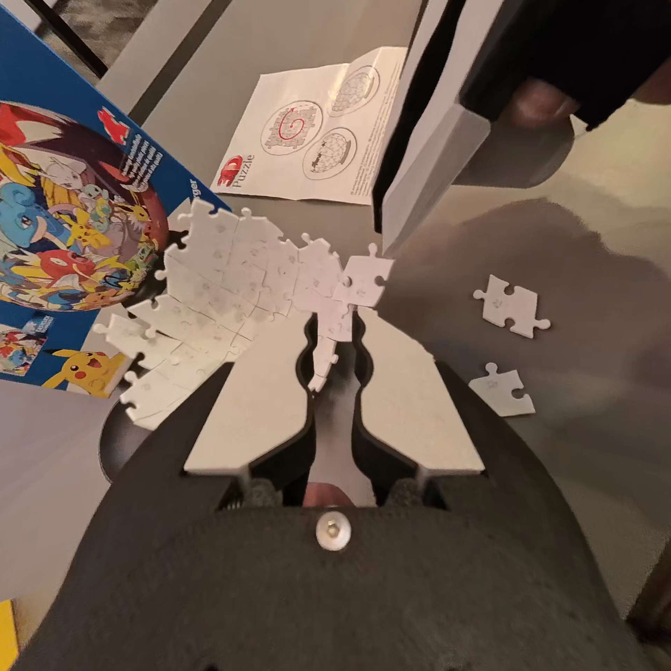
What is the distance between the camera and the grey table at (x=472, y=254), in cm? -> 18.1 centimeters
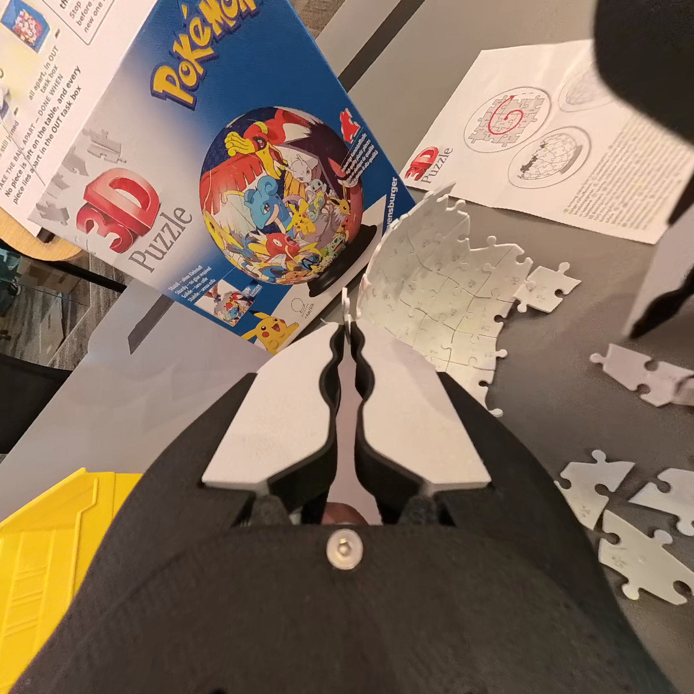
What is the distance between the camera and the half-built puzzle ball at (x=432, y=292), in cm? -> 20.3 centimeters
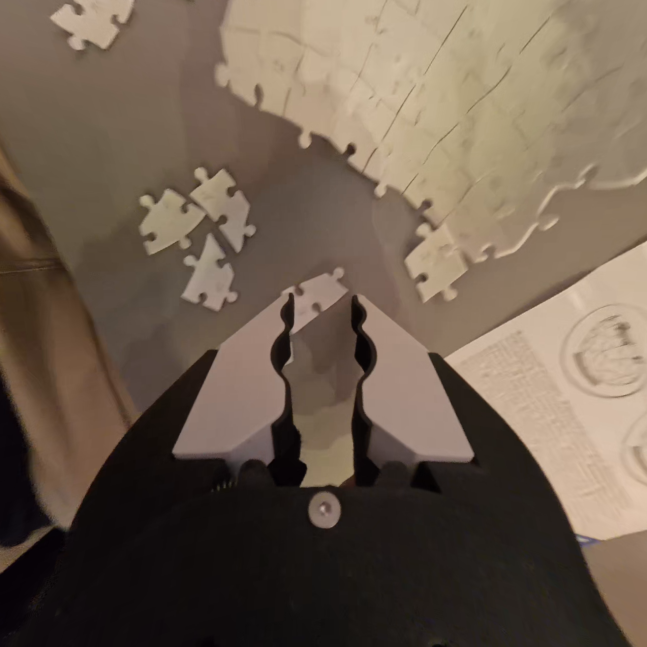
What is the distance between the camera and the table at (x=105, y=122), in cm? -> 15.0 centimeters
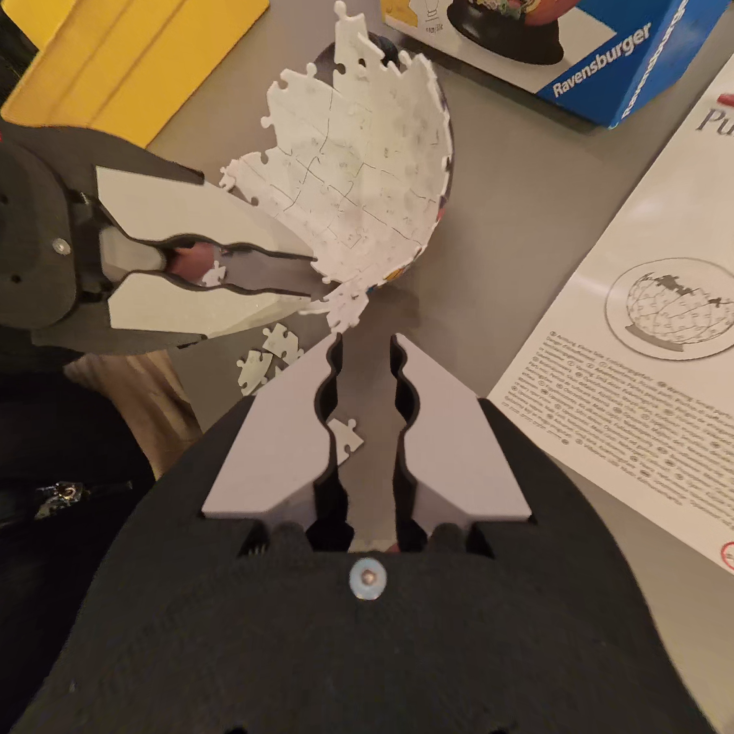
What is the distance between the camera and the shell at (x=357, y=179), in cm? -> 17.9 centimeters
